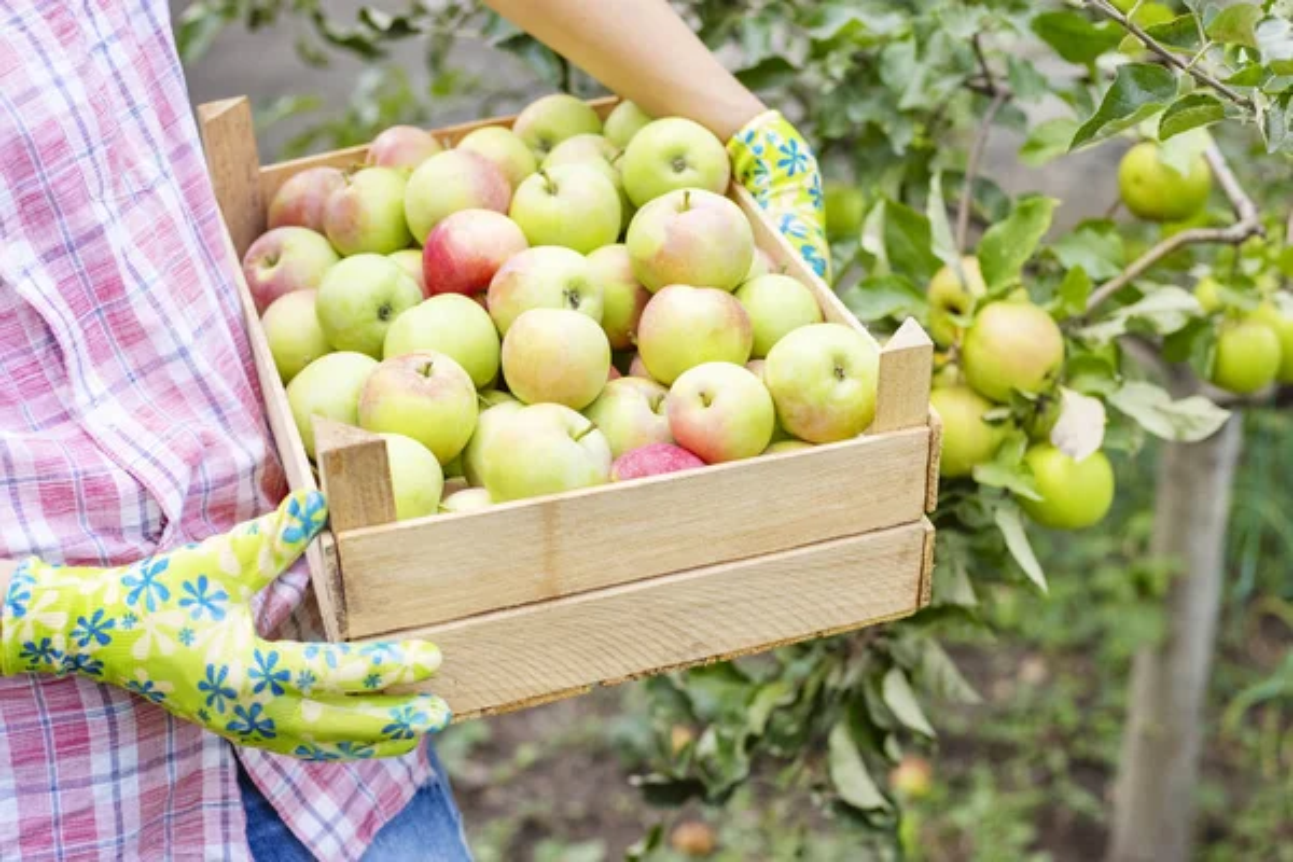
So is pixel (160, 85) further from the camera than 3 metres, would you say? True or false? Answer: False
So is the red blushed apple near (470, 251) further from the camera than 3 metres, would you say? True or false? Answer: False
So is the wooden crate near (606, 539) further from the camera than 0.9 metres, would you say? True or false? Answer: True
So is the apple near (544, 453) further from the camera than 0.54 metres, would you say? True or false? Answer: True
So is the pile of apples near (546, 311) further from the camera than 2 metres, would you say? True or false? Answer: False
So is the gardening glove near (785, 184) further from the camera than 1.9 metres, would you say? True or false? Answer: False
